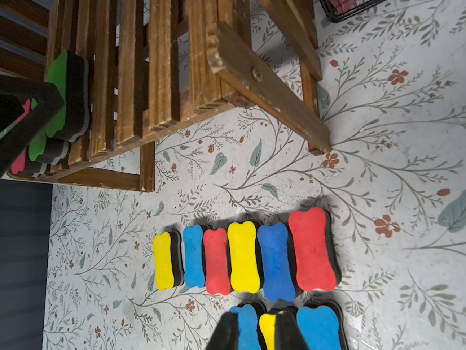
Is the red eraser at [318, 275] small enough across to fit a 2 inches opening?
yes
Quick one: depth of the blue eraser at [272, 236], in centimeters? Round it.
25 centimeters
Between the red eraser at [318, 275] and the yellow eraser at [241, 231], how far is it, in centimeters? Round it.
9 centimeters
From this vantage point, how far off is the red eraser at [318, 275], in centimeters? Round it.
22 centimeters
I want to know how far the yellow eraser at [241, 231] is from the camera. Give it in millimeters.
273 millimeters
